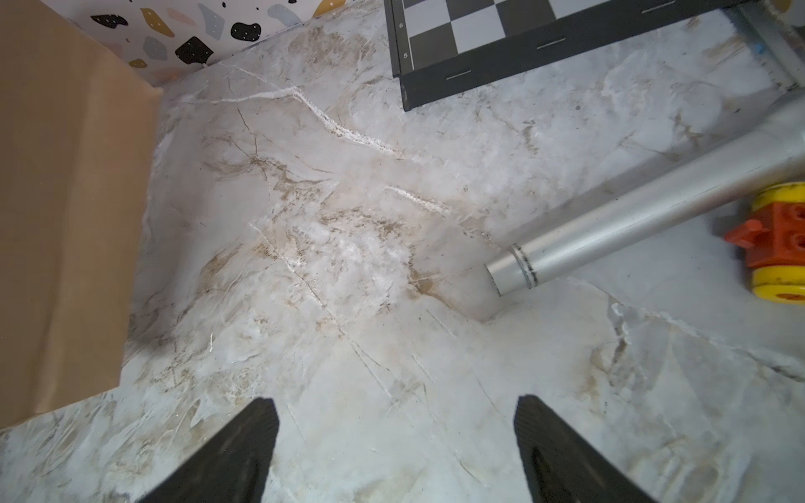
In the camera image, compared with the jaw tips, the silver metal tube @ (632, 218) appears higher.
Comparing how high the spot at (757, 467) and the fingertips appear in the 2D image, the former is lower.
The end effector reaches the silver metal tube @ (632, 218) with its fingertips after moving 14.6 centimeters right, 2.6 centimeters up and 10.5 centimeters forward.
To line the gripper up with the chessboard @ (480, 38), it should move 7.0 centimeters right and 13.2 centimeters up.
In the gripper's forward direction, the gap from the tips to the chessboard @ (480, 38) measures 23.1 centimeters.
